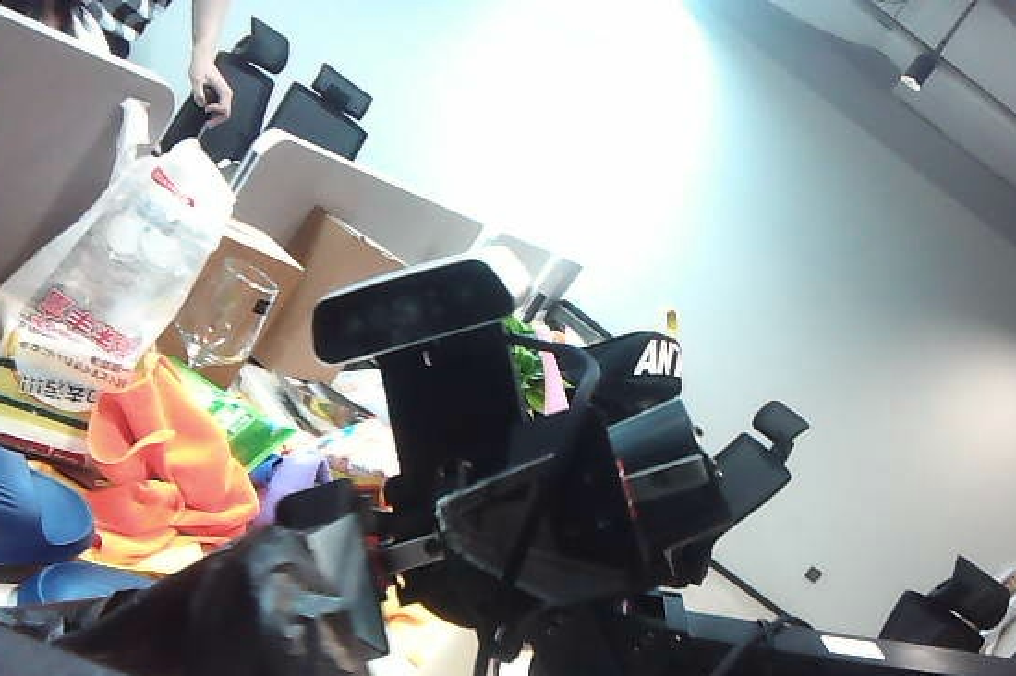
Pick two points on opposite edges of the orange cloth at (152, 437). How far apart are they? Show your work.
Real span ≈ 15.1 cm
Edge pixels: (136, 370), (177, 533)
Apparent span = √((177 − 136)² + (533 − 370)²) = 168 px
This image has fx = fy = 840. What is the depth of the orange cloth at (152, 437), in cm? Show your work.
Depth = focal length × real span / apparent span = 840 × 15.1 / 168 = 75.5 cm
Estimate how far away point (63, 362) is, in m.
0.71
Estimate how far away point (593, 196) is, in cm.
492.2
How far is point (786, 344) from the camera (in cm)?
506.4
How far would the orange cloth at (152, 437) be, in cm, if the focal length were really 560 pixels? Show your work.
Depth = focal length × real span / apparent span = 560 × 15.1 / 168 = 50.3 cm
